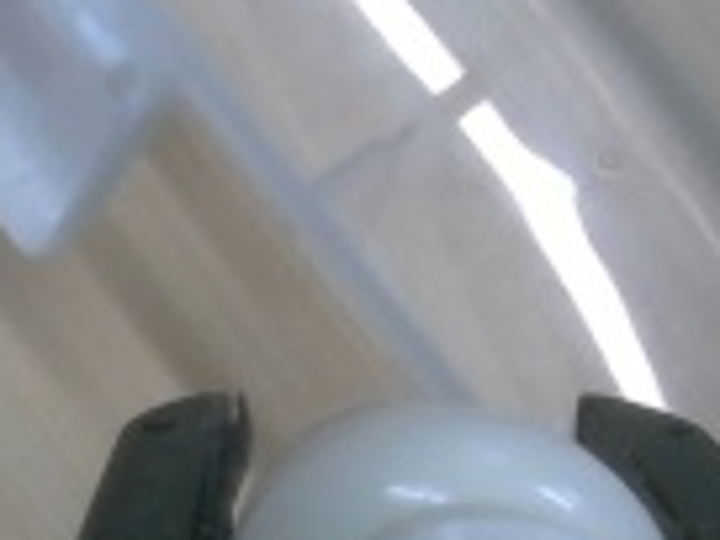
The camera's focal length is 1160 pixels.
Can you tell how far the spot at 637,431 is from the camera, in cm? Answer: 10.3
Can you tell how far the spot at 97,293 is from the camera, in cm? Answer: 25.0
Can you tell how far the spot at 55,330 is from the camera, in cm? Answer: 24.9
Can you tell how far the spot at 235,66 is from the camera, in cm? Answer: 25.9
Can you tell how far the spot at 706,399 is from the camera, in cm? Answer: 25.8
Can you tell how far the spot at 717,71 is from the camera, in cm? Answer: 26.7
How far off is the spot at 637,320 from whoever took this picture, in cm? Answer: 25.9
